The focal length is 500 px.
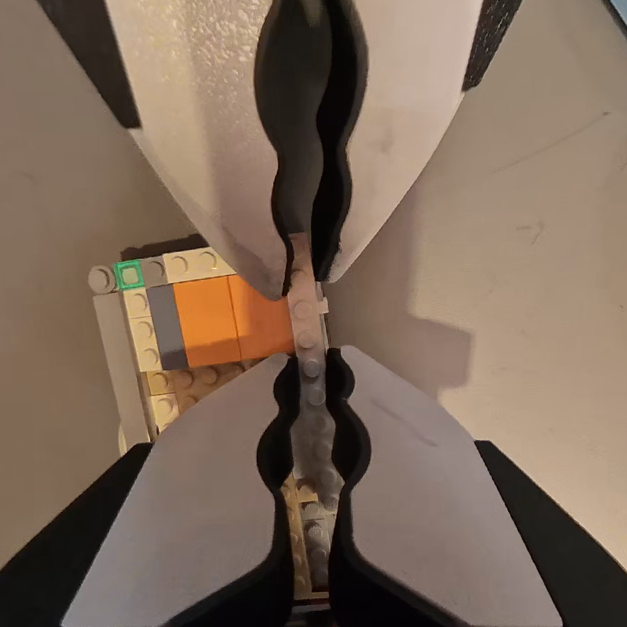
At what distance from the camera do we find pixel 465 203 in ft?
0.530

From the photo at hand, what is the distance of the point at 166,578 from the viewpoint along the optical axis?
0.213 ft

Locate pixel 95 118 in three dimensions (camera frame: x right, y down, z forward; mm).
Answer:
(-68, -59, 170)

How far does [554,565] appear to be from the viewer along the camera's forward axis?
0.217ft

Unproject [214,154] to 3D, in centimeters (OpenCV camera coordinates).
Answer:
(-1.9, -2.9, 10.3)

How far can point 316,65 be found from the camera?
163mm

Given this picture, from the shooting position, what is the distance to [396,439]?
93mm

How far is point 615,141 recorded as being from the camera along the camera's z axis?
157 mm

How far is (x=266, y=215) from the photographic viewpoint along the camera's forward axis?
4.48 inches

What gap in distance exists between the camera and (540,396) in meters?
0.163

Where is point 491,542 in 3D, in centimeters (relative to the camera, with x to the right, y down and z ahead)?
(2.7, 3.4, 7.0)

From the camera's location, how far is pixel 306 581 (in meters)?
0.148
